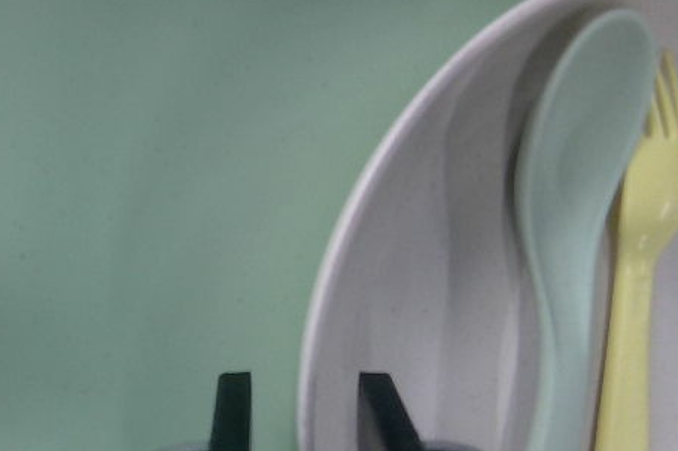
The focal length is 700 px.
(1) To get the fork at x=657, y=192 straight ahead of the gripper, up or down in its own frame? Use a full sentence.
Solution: For pointing at the fork at x=657, y=192, the required vertical shift in the end effector's frame is up.
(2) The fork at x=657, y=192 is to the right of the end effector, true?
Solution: yes
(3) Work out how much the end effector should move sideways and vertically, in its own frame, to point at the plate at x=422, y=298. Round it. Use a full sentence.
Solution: To line the gripper up with the plate at x=422, y=298 in its own frame, it should move 3 cm to the right and 3 cm up.
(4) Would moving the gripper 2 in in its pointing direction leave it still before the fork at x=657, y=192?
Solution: no
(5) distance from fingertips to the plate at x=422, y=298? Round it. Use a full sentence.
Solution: From the fingertips, the distance to the plate at x=422, y=298 comes to 4 cm.
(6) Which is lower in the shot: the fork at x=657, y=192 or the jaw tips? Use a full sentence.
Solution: In the shot, the jaw tips appear lower than the fork at x=657, y=192.
